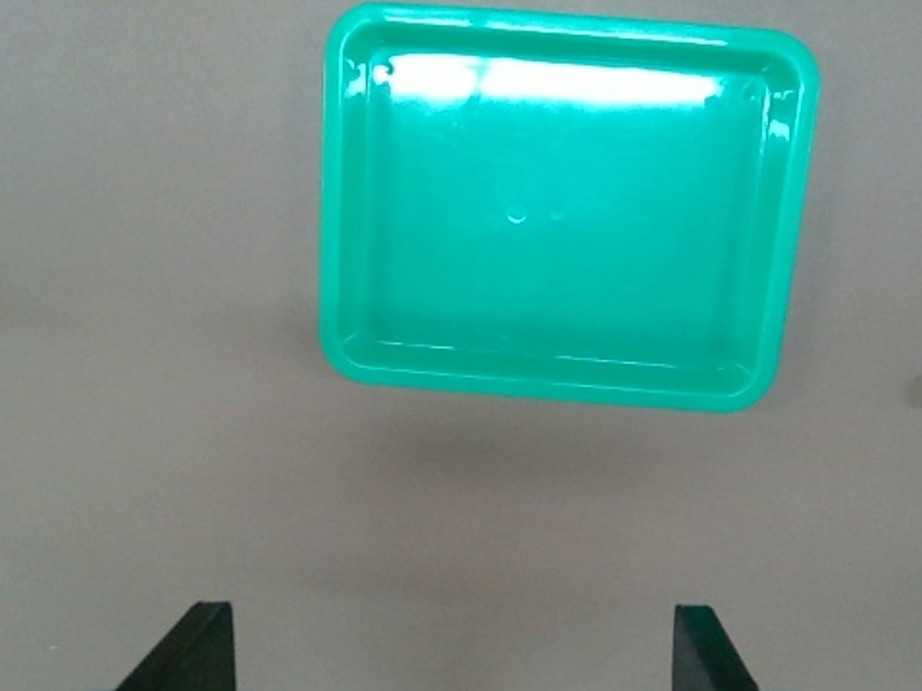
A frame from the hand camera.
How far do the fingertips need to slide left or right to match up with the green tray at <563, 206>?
My estimate is 54 millimetres right.
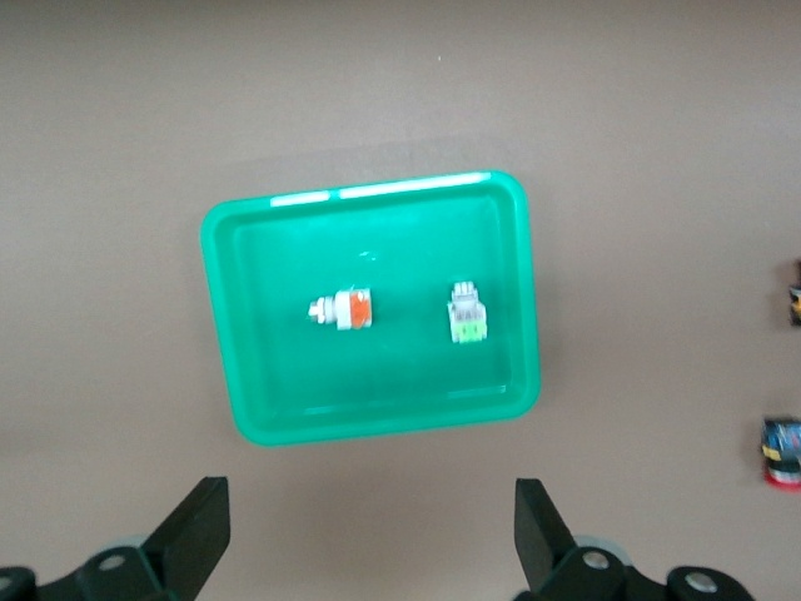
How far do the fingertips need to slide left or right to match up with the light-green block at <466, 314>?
My estimate is 74 millimetres right.
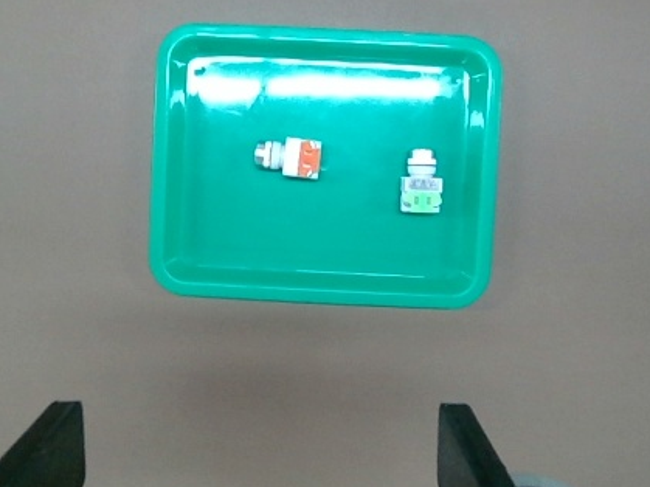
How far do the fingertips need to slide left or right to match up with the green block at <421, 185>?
My estimate is 125 millimetres right.
